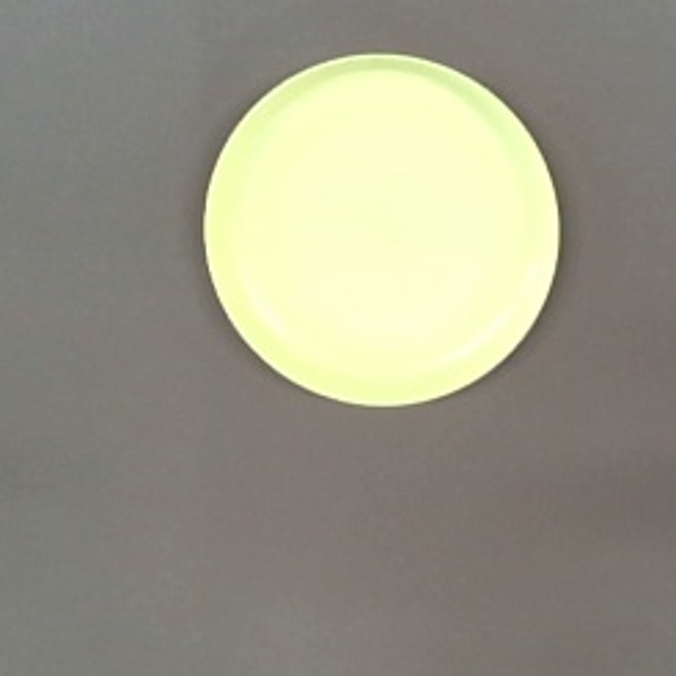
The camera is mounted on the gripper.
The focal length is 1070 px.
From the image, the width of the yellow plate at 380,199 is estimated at 18.4 cm.
